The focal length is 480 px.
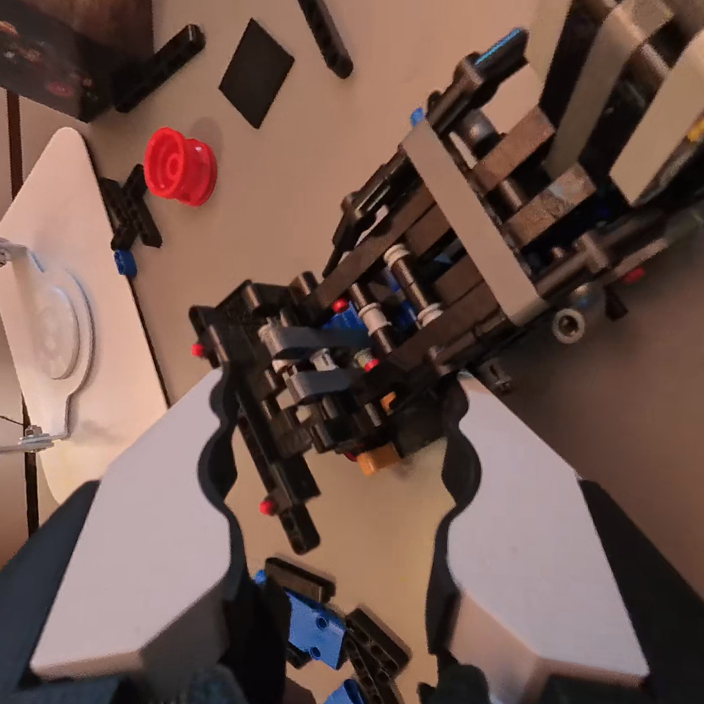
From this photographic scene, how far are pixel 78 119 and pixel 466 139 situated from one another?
0.280 metres

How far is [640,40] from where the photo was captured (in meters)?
0.087

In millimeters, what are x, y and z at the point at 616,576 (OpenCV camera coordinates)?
(40, 34, 69)

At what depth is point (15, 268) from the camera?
1.179ft

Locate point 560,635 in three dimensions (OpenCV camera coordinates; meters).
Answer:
(0.028, 0.038, 0.060)

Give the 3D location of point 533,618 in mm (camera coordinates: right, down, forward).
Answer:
(25, 37, 62)

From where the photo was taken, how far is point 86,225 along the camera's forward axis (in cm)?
31.1

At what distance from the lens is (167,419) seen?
10.6 cm

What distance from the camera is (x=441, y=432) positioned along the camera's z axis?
0.151 meters

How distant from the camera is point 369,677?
19.1 cm

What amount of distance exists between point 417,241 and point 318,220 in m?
0.096

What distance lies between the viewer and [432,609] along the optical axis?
0.241 ft

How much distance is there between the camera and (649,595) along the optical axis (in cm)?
6.6

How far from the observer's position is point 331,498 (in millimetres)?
209
